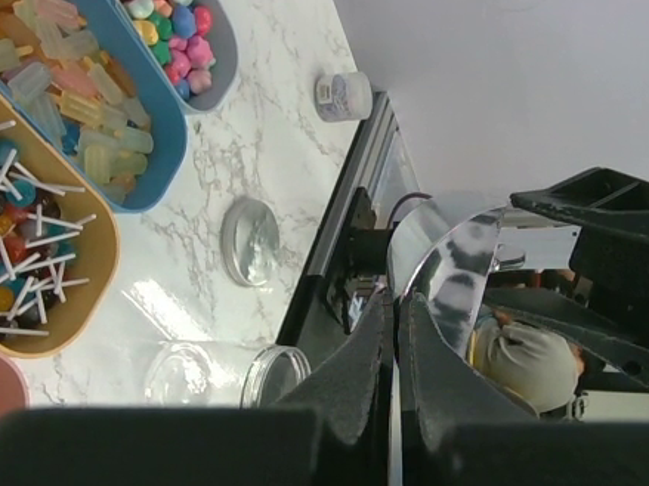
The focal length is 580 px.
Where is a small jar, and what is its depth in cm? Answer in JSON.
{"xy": [345, 95], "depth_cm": 70.6}
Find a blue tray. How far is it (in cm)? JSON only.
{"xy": [61, 50], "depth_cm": 34.7}
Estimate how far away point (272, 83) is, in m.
0.62
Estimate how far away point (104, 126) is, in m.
0.37
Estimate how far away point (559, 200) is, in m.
0.28
